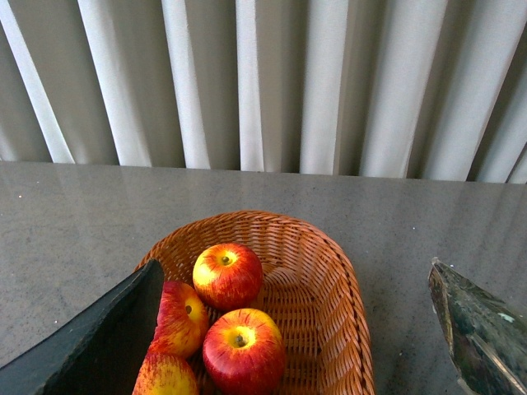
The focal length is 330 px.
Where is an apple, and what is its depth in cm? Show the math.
Position in the image: (244, 349)
Endpoints: (202, 352), (284, 350)
Apparent size = sqrt((284 - 202)^2 + (352 - 350)^2) = 82 px
Physical size: about 6.6 cm
Depth = focal length * physical size / apparent size = 330 * 6.6 / 82 = 26.6 cm
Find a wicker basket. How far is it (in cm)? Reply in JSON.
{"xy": [310, 294], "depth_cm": 38.6}
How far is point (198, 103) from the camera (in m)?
0.620
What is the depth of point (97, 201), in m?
0.611
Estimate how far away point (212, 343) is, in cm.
26.7
